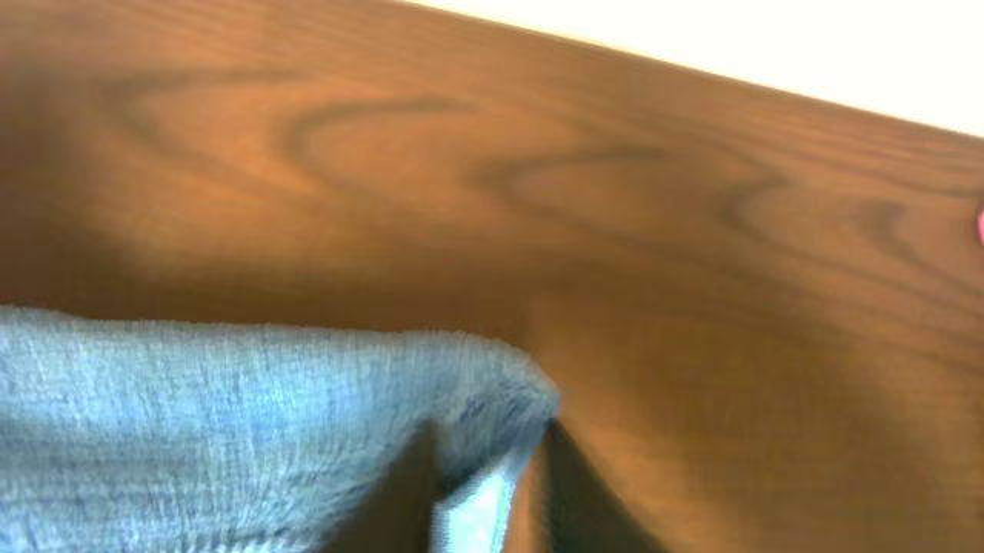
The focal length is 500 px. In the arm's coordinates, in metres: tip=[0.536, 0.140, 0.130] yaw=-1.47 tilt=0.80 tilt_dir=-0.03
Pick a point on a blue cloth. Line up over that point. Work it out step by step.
Blue cloth: at (203, 437)
Where the gripper would land: (447, 459)
Offset right in the picture ≈ -0.099 m
Offset up in the picture ≈ 0.008 m
Picture right, in the arm's axes = (cos(yaw), sin(yaw)) = (cos(-1.47), sin(-1.47)) = (0.101, -0.995)
Picture up, in the arm's axes = (-sin(yaw), cos(yaw)) = (0.995, 0.101)
Move = offset right · picture right + offset up · picture up = -0.099 · (0.101, -0.995) + 0.008 · (0.995, 0.101) = (-0.002, 0.099) m
Target = tip + move = (0.536, 0.140) + (-0.002, 0.099) = (0.534, 0.239) m
Distance to move = √((-0.002)² + 0.099²) = 0.099 m
Lined up to begin with (within 0.02 m)? 0.099 ≥ 0.02, so no
